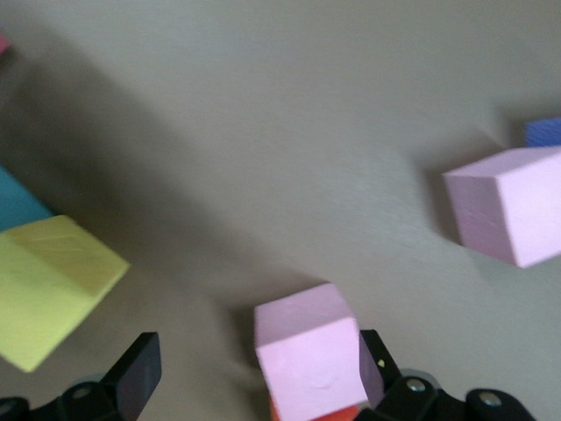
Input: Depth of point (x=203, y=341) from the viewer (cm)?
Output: 26.4 cm
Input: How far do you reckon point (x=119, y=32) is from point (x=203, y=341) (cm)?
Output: 23.0 cm
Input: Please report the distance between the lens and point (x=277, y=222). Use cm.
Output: 25.6 cm
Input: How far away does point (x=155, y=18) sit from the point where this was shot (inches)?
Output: 9.0 in
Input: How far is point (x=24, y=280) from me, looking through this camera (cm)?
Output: 18.1 cm
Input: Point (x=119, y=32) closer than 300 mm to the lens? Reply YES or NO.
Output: YES
